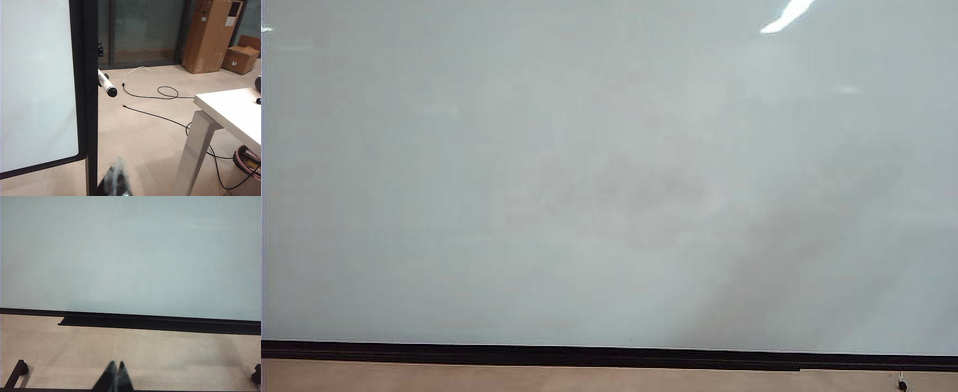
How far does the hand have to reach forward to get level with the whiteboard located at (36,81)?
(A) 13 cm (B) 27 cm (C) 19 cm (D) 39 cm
(C)

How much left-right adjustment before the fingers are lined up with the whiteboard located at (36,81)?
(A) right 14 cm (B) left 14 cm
(B)

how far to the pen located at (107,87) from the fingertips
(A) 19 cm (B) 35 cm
(A)

